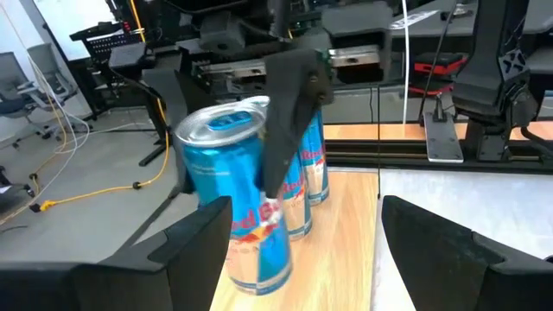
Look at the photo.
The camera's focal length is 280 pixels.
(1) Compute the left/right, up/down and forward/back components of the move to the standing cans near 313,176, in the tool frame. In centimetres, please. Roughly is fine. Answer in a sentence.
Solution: It's 3 cm right, 9 cm down and 23 cm forward.
